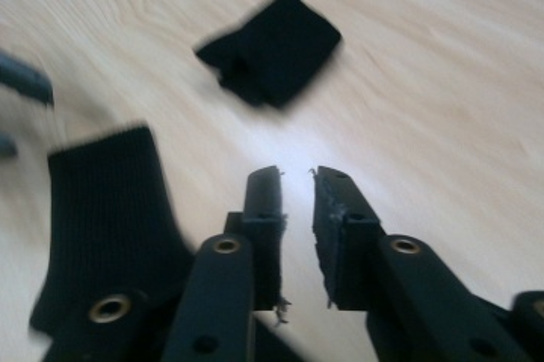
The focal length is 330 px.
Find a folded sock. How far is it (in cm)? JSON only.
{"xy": [272, 49], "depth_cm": 24.2}
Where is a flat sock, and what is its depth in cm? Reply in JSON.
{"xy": [106, 219], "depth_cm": 20.8}
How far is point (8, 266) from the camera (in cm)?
20.0
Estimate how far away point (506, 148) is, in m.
0.220
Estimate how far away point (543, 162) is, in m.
0.213
